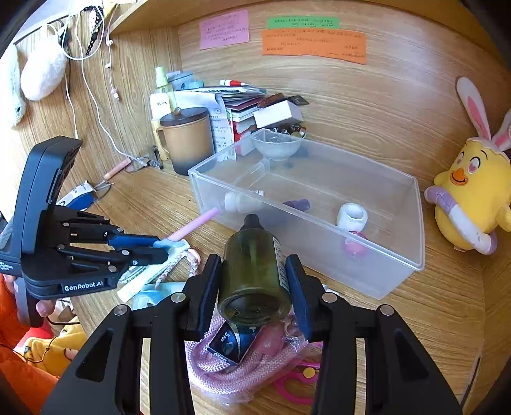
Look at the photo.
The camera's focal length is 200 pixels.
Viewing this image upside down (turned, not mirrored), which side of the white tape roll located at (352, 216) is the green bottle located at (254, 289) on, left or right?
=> Right
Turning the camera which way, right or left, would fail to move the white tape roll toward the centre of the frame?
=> Left
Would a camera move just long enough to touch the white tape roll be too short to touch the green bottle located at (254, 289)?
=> No
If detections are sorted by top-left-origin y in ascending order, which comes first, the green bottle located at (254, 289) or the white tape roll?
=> The white tape roll
